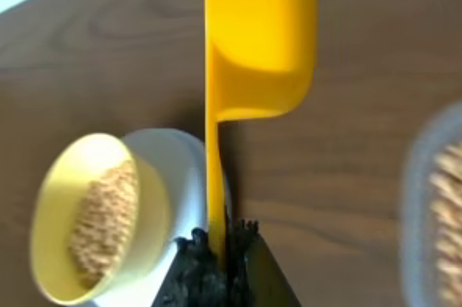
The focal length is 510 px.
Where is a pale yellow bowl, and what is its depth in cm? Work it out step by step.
Location: (99, 151)
Opposite edges: (99, 133), (99, 295)
Apparent size = 295 - 133 = 162 px
Actual size ≈ 11.8 cm
Depth = focal length × actual size / apparent size = 510 × 11.8 / 162 = 37.1 cm
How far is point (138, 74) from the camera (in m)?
0.520
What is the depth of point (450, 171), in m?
0.224
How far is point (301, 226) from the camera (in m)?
0.334
